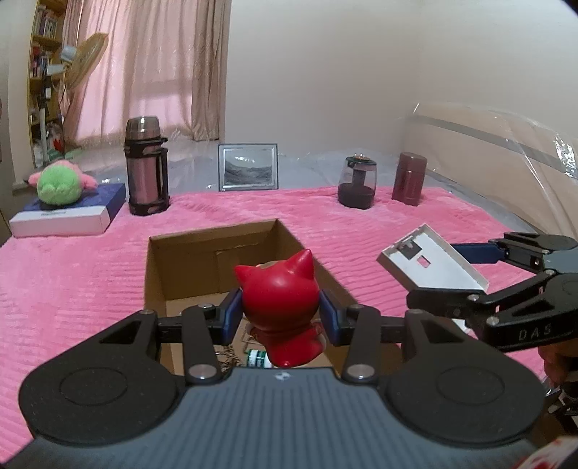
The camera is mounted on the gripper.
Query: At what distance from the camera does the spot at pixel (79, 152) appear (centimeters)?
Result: 166.7 centimeters
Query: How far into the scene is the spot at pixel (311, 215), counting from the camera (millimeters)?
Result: 757 millimeters
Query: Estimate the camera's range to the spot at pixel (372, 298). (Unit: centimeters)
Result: 46.1 centimeters
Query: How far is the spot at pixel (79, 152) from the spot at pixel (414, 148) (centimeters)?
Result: 255.1 centimeters
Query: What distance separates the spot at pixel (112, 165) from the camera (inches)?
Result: 53.4 inches
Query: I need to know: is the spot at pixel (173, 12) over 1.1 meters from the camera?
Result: yes
